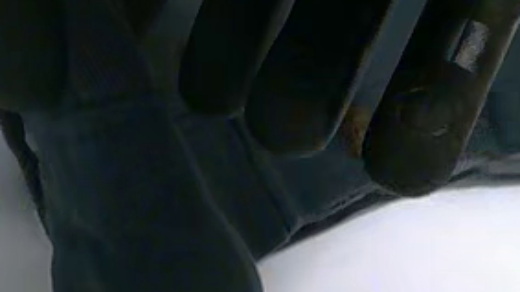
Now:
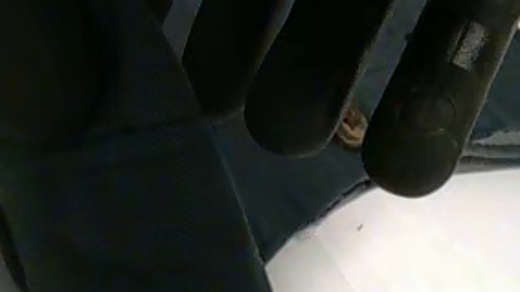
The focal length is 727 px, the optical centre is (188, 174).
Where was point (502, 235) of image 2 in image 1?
out of view
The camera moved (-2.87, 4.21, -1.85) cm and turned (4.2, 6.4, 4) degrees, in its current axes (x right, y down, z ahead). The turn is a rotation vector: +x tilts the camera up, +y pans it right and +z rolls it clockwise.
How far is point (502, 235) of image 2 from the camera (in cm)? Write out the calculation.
In image 1: out of view, so can't triangulate
Estimated depth ≈ 28.5 cm
